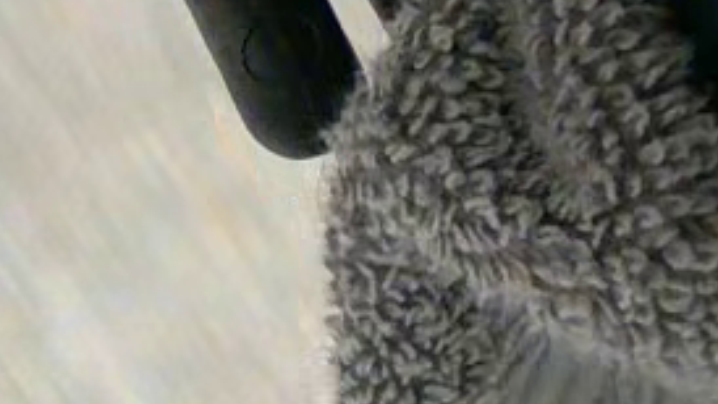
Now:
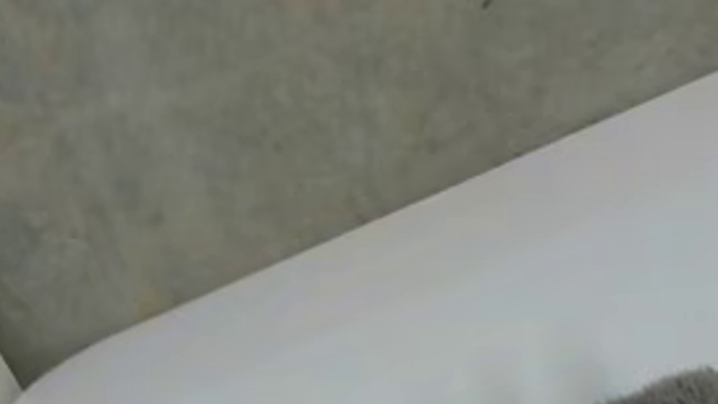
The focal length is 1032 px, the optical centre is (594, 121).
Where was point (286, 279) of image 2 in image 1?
out of view
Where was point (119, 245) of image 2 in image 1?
out of view
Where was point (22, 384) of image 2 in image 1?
out of view
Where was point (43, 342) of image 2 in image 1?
out of view
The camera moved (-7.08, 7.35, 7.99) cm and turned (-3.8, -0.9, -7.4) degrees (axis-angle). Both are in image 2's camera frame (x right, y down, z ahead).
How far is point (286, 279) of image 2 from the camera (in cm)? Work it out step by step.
In image 1: out of view, so can't triangulate
Depth by eye ≈ 61.2 cm
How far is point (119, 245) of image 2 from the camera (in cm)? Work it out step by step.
In image 1: out of view, so can't triangulate
Depth by eye ≈ 63.6 cm
